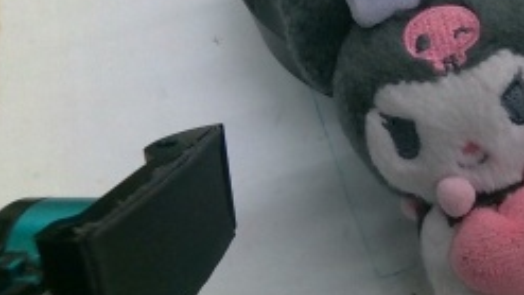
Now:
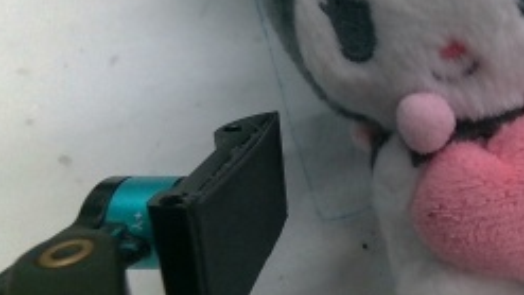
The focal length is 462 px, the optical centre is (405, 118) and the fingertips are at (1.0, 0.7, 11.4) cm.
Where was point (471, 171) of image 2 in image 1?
[488, 227]
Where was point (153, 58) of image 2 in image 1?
[243, 158]
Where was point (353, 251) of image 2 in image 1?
out of view
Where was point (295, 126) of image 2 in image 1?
[354, 204]
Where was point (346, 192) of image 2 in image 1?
[397, 253]
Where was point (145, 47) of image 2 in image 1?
[236, 150]
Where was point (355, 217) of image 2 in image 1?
[405, 272]
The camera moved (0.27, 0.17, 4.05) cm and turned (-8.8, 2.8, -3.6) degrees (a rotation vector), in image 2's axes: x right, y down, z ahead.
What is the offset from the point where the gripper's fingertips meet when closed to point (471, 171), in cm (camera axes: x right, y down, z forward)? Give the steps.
Same point in image 1: (488, 227)
Lens distortion: small, but there's too little parallax to triangulate reliably
Depth by eye ≈ 6.3 cm
Right of the camera = (x - centre x) × depth / focal length = (471 - 405) × 6.3 / 462 = 0.9 cm
Down from the camera = (y - centre y) × depth / focal length = (171 - 118) × 6.3 / 462 = 0.7 cm
From the fingertips = (right, down, depth) - fingertips = (0.9, 0.7, 6.3) - (1.0, 0.7, 11.4) = (-0.1, 0.0, -5.1) cm
Between the fingers? maybe
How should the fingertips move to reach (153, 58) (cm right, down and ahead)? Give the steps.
Same point in image 1: (243, 158)
Lens distortion: small
With the camera's turn undone = (243, 158) rotated by (8.8, -2.8, 3.6) degrees = (217, 76)
Shift in x = 217 - 153 = 64 px
Pixels from centre = 217 - 405 = -188 px
Depth = (focal length × move right - pixels from centre × move ahead) / shift = (462 × 0.27 - (-188) × 4.05) / 64 = (124.74 - (-761.4)) / 64 = 886.14 / 64 = 13.8 cm
Right of the camera = (x - centre x) × depth / focal length = (153 - 405) × 13.8 / 462 = -7.5 cm
Down from the camera = (y - centre y) × depth / focal length = (58 - 118) × 13.8 / 462 = -1.8 cm
From the fingertips = (right, down, depth) - fingertips = (-7.5, -1.8, 13.8) - (1.0, 0.7, 11.4) = (-8.5, -2.5, 2.4) cm
Between the fingers? no
